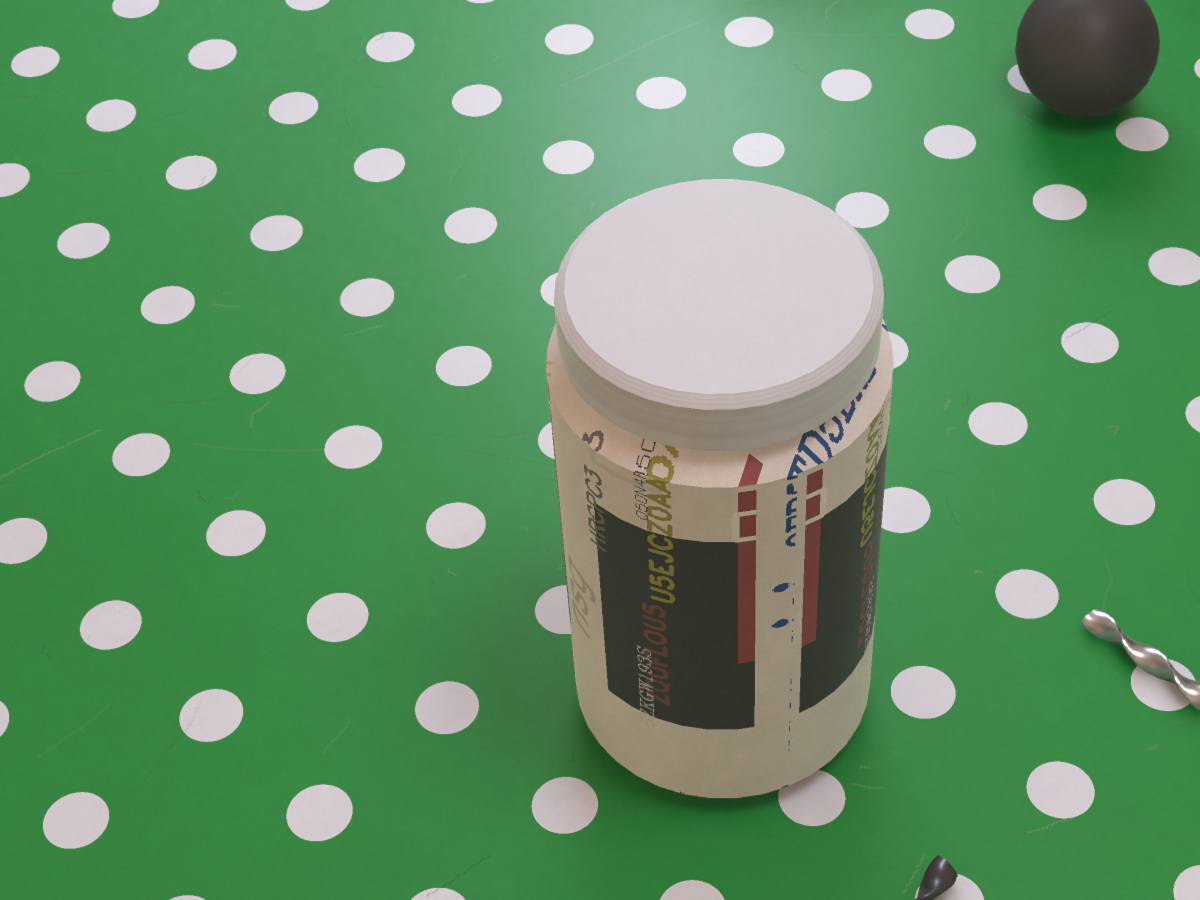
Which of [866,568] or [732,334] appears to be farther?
[866,568]

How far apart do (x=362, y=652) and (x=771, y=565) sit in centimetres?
13.4

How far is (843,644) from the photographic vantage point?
456 mm

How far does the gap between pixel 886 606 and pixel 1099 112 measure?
0.180 metres

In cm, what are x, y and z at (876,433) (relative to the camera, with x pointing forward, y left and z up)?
(41.7, -5.2, 0.3)

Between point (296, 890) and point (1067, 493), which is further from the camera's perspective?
point (1067, 493)

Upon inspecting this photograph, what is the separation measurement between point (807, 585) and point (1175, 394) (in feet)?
0.564

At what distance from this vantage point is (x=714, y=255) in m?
0.414

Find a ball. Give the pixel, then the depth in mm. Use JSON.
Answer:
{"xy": [1087, 53], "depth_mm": 605}

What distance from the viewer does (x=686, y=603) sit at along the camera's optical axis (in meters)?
0.430

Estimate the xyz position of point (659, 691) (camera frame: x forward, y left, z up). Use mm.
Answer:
(455, -12, -50)

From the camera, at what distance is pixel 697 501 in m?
0.406

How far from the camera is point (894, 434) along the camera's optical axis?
0.556 m

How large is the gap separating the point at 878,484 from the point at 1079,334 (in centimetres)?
16.4

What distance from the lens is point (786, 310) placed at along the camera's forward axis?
40.4 centimetres

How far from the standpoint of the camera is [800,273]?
410 millimetres

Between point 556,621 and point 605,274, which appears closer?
point 605,274

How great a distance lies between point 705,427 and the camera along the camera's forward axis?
39.4cm
